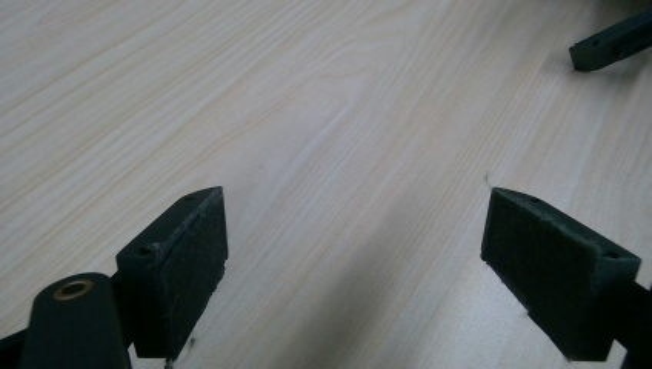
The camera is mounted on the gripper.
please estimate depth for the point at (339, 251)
15.1 cm
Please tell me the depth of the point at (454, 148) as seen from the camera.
17.7 cm
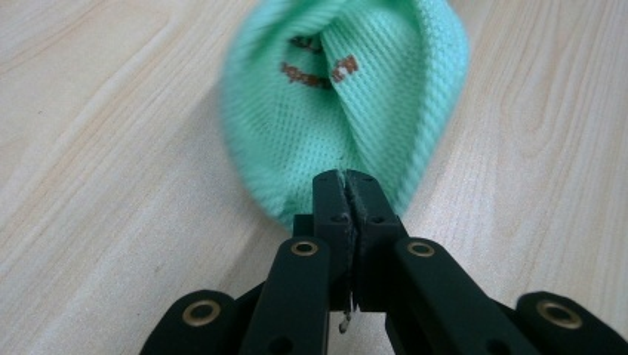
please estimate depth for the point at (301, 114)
10.7 cm
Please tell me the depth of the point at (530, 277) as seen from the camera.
11.7 cm
